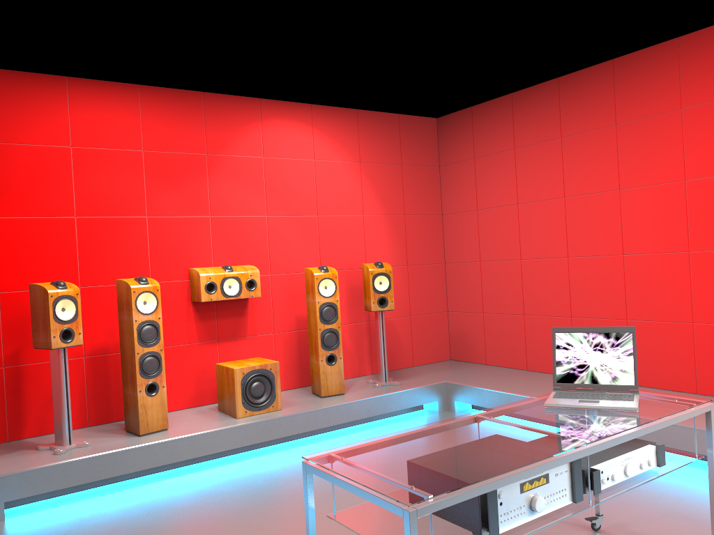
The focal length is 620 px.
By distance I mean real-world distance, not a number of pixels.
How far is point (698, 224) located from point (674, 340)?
0.85 m

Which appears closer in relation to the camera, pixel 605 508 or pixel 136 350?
pixel 605 508

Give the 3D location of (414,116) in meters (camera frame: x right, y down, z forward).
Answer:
(0.58, -1.51, 6.20)

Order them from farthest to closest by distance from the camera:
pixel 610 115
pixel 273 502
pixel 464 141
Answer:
pixel 464 141 > pixel 610 115 > pixel 273 502

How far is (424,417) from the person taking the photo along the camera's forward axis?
510 cm

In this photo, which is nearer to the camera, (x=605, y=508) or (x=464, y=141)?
(x=605, y=508)

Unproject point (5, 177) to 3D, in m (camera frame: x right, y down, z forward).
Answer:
(-2.36, -0.61, 4.15)

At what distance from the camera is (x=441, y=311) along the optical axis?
633 centimetres

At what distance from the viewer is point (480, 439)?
2.09 meters

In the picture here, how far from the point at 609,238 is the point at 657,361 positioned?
3.23 ft

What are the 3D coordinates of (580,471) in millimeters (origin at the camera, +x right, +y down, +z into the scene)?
(723, 660, 2000)

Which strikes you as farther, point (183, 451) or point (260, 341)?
point (260, 341)

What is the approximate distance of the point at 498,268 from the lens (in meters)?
5.78

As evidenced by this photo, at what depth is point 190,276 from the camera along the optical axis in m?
4.83

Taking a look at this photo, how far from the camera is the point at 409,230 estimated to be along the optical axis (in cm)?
612

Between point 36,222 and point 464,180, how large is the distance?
3.78 metres

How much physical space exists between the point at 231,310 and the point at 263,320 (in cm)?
30

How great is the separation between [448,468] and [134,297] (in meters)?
2.86

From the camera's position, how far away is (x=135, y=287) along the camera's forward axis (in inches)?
160

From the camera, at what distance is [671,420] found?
2257mm

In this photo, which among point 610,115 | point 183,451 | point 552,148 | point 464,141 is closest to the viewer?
point 183,451

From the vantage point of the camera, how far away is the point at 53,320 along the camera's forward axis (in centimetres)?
377

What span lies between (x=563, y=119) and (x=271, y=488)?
366 centimetres
